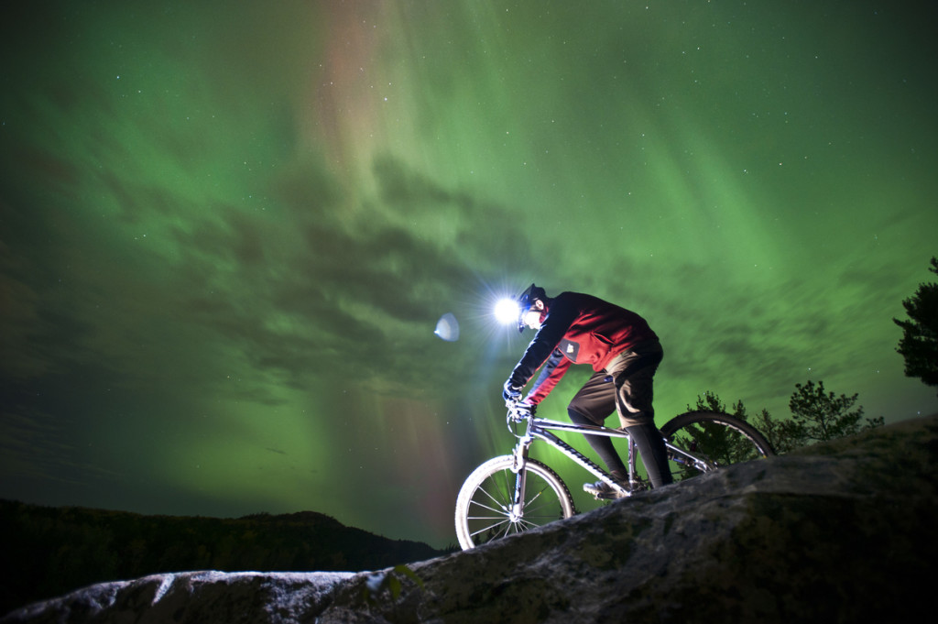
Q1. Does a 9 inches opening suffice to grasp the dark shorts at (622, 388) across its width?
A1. no

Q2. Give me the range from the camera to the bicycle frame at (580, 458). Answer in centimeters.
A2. The depth is 218.4 centimeters.

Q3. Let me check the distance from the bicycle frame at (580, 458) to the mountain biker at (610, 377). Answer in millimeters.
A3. roughly 469 millimeters

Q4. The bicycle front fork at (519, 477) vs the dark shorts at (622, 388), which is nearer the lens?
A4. The nearer one is the dark shorts.

